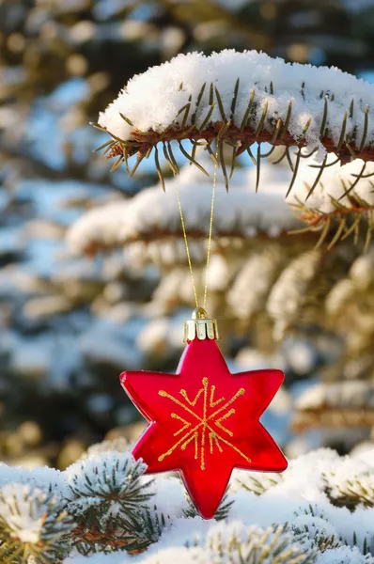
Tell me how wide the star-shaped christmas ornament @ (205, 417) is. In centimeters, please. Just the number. 7.7
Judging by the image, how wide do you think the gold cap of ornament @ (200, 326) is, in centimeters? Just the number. 1.4
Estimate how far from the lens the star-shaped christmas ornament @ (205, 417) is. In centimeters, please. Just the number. 37.2
